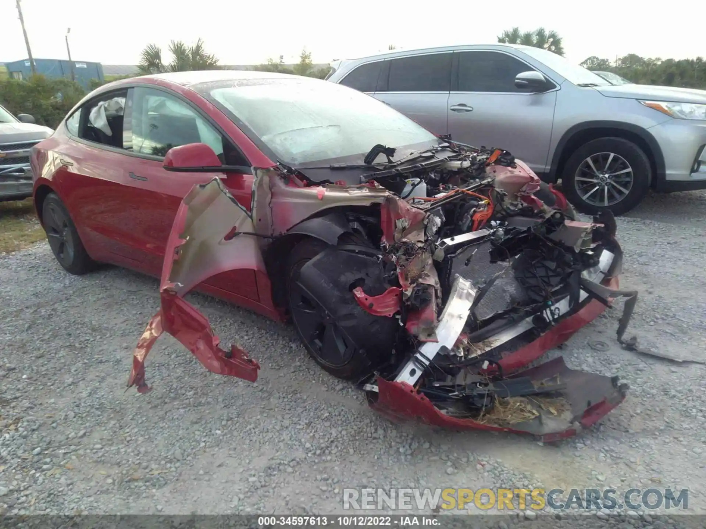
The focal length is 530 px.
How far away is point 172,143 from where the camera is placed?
3.56 m

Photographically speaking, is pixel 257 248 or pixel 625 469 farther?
pixel 257 248

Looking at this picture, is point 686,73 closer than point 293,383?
No

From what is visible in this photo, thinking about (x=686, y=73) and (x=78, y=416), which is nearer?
(x=78, y=416)

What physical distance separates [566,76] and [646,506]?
4952 millimetres

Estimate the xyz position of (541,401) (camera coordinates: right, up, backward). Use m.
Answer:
(0.89, -0.65, -2.50)

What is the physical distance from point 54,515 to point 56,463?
1.17 feet

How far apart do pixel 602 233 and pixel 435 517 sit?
6.82 feet

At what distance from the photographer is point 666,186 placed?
528cm

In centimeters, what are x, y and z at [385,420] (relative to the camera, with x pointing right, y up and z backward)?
(16, -78, -264)

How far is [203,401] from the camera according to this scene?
292 centimetres

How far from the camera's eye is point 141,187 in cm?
362

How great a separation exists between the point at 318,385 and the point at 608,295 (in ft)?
5.48

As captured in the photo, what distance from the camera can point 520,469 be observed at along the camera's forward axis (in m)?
2.27

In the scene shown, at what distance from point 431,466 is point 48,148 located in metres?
4.20

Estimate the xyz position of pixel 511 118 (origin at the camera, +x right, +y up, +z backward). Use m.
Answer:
(1.78, 1.64, -5.94)

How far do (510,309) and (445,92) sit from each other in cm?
434

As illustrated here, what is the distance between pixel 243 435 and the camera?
2.63m

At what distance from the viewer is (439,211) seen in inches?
113

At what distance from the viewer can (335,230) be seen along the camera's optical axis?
2.66 m

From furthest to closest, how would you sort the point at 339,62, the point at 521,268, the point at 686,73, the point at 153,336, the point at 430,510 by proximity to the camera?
1. the point at 686,73
2. the point at 339,62
3. the point at 521,268
4. the point at 153,336
5. the point at 430,510

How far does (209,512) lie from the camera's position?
218 centimetres

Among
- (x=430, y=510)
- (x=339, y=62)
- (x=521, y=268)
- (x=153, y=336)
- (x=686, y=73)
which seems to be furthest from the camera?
(x=686, y=73)
